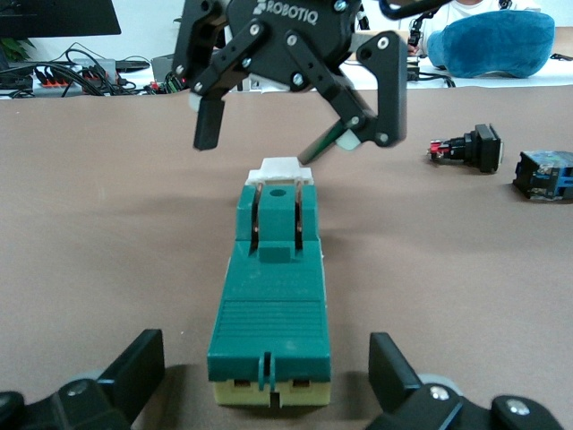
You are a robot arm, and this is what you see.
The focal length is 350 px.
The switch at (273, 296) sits 5.6 in from the camera.
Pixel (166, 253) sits 8.8 in from the camera.
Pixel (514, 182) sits 11.8 in from the camera.
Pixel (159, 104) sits 23.9 in from the camera.
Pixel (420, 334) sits 6.4 in from the camera.
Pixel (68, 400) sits 3.9 in from the camera.
